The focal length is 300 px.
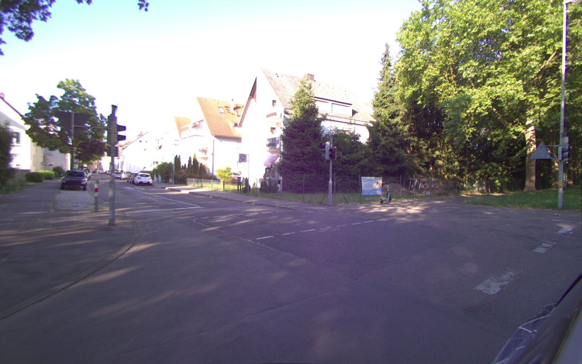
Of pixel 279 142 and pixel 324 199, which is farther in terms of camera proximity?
pixel 279 142

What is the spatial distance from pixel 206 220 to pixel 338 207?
6.44 m

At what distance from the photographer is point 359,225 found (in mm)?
8863

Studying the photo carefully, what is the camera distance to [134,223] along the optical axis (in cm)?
923

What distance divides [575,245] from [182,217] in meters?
10.6

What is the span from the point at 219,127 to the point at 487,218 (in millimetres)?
38834

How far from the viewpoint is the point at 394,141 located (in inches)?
1104

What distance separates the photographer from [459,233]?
763 centimetres

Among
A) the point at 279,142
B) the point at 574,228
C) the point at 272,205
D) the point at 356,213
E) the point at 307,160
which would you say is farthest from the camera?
the point at 279,142

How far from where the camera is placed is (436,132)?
30.8 metres

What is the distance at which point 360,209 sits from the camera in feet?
43.0

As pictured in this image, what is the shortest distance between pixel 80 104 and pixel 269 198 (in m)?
21.0

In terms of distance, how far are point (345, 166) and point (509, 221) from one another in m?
16.2

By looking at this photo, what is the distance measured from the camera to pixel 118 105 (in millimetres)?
8747

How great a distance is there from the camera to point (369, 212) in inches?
480

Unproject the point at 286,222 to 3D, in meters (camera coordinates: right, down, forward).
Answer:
(0.00, 1.34, 9.52)

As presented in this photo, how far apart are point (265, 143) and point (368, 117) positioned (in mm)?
12438

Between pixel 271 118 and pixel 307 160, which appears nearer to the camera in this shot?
pixel 307 160

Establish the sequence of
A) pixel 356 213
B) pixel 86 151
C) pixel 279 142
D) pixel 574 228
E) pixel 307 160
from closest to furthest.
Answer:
pixel 574 228
pixel 356 213
pixel 307 160
pixel 279 142
pixel 86 151

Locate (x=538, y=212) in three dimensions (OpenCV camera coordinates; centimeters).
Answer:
(1018, 133, 1220)

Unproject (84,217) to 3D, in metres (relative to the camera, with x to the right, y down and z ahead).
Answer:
(-6.59, 1.22, 9.80)

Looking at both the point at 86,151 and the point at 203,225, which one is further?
the point at 86,151

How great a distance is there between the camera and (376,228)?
8.31 meters
